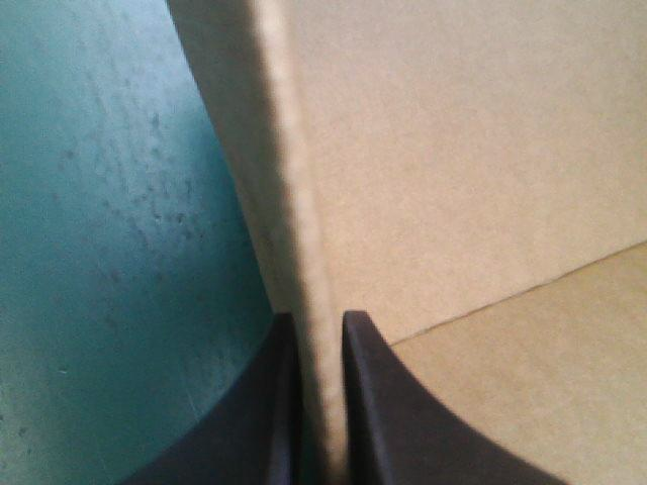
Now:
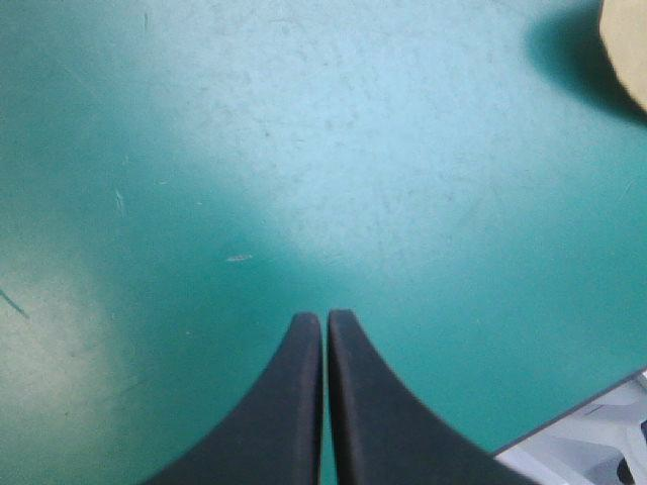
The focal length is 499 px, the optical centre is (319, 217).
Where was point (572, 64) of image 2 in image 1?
out of view
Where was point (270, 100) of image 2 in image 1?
out of view
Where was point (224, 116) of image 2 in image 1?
out of view
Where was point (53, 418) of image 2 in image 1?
out of view
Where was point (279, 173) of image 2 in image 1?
out of view
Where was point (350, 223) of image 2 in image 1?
out of view
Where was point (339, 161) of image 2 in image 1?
out of view
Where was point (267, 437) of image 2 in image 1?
on the gripper
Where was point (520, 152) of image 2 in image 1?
out of view
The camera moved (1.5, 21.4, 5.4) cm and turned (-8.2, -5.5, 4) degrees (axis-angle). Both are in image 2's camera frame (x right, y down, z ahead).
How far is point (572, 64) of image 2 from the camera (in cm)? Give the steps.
Same point in image 1: out of view, so can't triangulate
Estimated depth ≈ 22.1 cm
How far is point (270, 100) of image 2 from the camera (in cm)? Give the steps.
Same point in image 1: out of view, so can't triangulate
Estimated depth ≈ 19.7 cm
